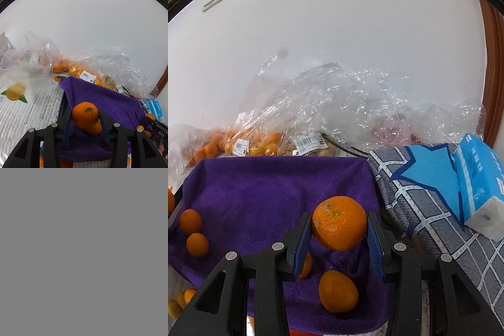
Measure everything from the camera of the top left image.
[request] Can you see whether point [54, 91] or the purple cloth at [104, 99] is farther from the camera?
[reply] the purple cloth at [104, 99]
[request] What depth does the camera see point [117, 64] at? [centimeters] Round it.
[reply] 37 cm
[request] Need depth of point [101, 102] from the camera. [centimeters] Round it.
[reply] 25 cm
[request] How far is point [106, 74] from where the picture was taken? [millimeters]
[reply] 360 mm
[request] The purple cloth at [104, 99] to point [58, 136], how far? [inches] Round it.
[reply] 9 in
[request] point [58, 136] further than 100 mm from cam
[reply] no
